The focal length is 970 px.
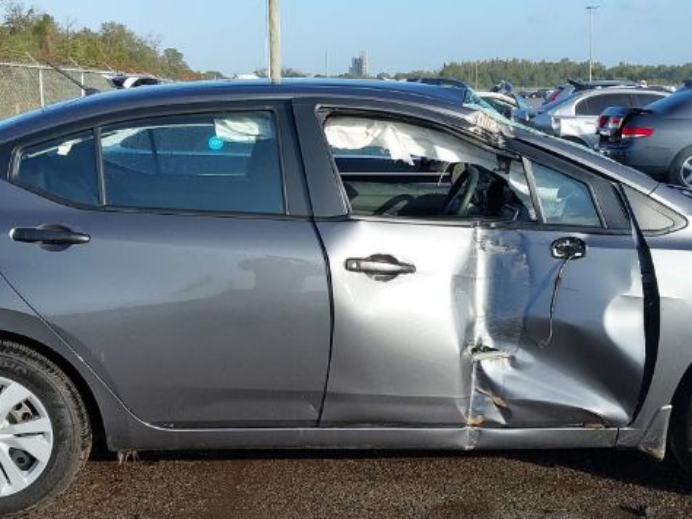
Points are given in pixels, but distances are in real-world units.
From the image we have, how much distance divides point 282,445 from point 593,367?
1252 millimetres

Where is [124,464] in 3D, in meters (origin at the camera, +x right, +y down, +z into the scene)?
(-1.00, 0.92, 4.34)

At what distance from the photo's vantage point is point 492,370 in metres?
3.75

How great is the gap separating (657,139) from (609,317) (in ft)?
31.7

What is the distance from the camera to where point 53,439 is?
3684 millimetres

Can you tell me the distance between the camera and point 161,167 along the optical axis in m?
3.81

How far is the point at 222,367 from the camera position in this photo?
12.0ft

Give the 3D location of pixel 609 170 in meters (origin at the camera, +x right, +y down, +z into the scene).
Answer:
(1.04, -0.35, 3.88)

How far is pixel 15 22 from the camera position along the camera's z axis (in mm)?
39461

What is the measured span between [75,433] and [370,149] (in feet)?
5.34

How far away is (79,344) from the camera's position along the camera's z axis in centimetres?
362

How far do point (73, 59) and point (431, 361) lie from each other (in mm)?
36914

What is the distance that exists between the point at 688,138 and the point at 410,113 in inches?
386

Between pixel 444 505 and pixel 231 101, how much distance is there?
71.6 inches

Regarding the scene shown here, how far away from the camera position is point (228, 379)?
3673 mm

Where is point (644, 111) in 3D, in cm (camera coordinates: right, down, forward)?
(392, -193, 1296)

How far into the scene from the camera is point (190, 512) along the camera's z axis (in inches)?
151

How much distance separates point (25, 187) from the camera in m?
3.73
